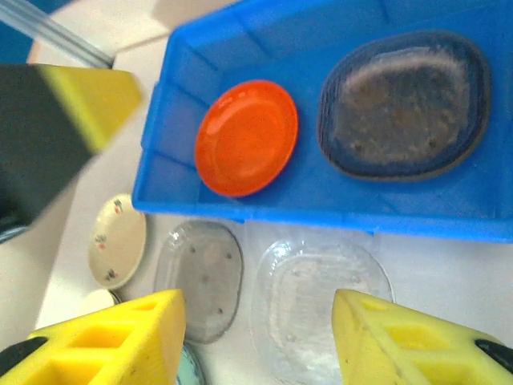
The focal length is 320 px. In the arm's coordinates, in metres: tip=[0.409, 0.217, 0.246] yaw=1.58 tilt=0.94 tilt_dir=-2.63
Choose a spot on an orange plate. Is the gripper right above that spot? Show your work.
Orange plate: pixel (248, 131)
Spot straight below the gripper: (398, 300)
Offset right in the picture: about -0.151 m
Offset up in the picture: about 0.202 m
Picture right, in the arm's axes = (cos(yaw), sin(yaw)) = (cos(1.58), sin(1.58)) = (-0.009, 1.000)
Picture up, in the arm's axes = (-sin(yaw), cos(yaw)) = (-1.000, -0.009)
Move = offset right * picture right + offset up * picture up = -0.151 * (-0.009, 1.000) + 0.202 * (-1.000, -0.009) = (-0.201, -0.153) m
Target = tip + move = (0.409, 0.217) + (-0.201, -0.153) = (0.208, 0.064) m
Length of the move = sqrt((-0.201)^2 + (-0.153)^2) = 0.253 m
Lined up (within 0.02 m)? 0.253 >= 0.02, so no
